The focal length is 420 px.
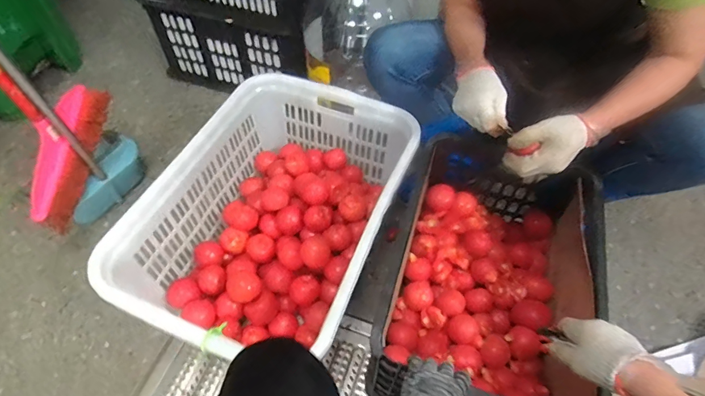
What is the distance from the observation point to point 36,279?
92.6cm

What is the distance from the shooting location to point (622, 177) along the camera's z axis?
0.775m

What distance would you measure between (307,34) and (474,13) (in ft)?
1.228

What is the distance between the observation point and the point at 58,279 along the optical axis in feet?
3.047

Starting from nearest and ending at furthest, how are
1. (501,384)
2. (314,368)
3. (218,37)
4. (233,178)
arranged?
(314,368) < (501,384) < (233,178) < (218,37)

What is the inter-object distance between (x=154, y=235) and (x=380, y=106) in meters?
0.503

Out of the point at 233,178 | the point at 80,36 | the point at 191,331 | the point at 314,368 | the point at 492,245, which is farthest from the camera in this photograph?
the point at 80,36

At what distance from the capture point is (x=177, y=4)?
3.653 ft

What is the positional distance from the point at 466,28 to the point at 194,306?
0.743 meters

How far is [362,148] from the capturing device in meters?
0.980

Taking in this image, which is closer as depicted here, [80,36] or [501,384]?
[501,384]

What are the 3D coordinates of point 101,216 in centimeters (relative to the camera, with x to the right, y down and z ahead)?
(-60.0, 4.4, 100.9)

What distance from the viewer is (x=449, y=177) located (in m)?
0.959

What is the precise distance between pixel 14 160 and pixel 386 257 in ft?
3.325

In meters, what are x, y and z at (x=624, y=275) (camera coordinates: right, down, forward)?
(0.623, 0.177, 0.965)

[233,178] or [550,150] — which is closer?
[550,150]

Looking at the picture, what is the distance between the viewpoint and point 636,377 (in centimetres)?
46.0

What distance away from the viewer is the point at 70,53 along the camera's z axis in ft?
4.237

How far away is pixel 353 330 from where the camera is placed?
0.878m

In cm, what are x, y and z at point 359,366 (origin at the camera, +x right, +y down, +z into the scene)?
(1.4, 33.4, 83.7)

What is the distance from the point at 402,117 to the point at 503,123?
0.220 m

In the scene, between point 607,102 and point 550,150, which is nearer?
point 550,150

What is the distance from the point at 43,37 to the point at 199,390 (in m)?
1.082
